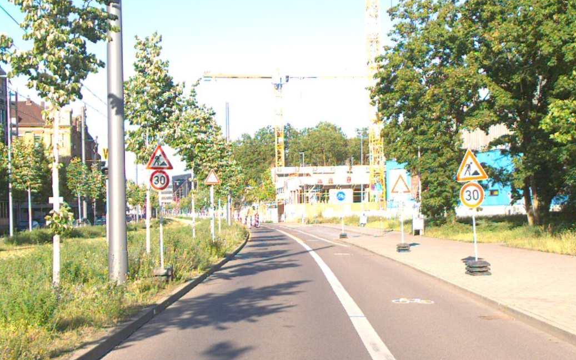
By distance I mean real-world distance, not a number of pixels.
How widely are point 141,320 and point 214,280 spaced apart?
29.4ft

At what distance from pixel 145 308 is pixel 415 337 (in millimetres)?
4640

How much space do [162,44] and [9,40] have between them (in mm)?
10696

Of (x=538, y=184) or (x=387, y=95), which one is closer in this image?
(x=538, y=184)

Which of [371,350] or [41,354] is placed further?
[371,350]

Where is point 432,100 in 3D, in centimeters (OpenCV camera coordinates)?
(847, -440, 5257)

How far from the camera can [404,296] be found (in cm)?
1718

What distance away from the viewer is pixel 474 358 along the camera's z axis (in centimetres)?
990

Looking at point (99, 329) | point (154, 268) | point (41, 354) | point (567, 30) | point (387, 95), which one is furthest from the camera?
point (387, 95)

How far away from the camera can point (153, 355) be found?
32.6ft

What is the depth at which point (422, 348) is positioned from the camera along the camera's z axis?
418 inches

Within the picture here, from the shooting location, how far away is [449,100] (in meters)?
53.2

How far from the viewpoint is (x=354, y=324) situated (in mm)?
12709

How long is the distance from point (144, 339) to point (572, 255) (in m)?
19.0

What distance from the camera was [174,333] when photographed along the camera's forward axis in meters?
11.9

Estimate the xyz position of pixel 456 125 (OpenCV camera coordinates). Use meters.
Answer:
(10.38, -3.21, 55.09)

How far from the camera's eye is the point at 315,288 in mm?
19064

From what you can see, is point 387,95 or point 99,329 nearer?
point 99,329

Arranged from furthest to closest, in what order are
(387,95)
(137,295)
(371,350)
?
(387,95) → (137,295) → (371,350)

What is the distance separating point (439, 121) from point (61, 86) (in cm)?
4161

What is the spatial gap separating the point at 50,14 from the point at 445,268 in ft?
44.8

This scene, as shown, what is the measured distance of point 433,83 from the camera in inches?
2112

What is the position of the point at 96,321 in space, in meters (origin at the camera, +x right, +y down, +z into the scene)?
(-2.55, 1.79, 11.93)
